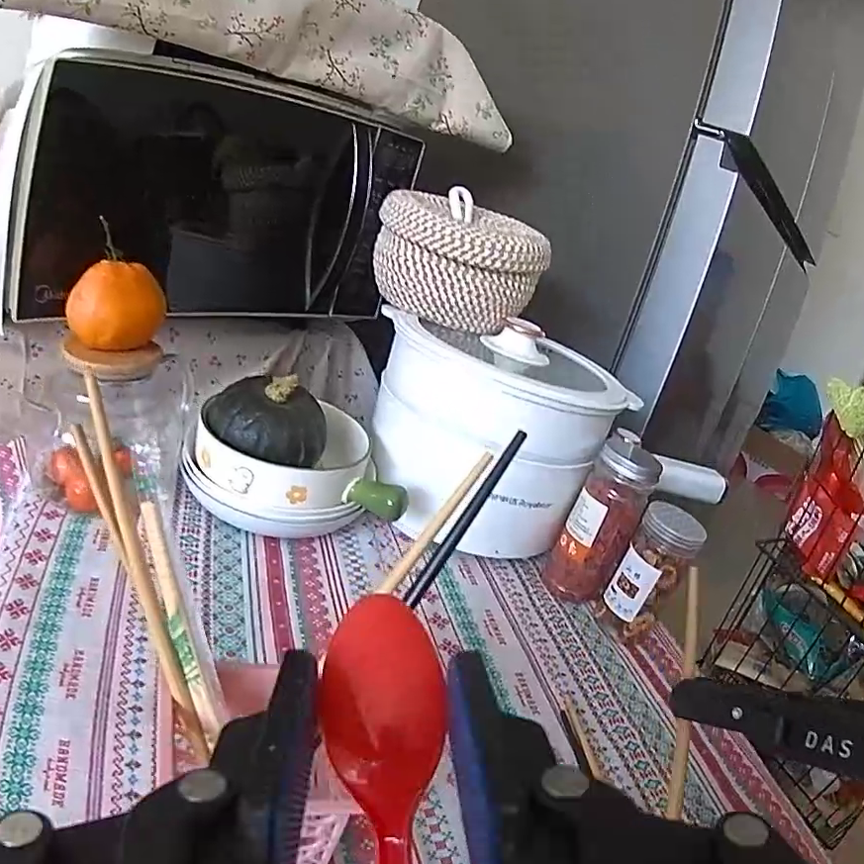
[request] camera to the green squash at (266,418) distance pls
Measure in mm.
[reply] 462 mm
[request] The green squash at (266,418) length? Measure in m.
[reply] 0.102 m
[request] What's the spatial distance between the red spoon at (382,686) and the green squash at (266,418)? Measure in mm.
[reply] 373 mm
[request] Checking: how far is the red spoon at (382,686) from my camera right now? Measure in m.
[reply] 0.117 m
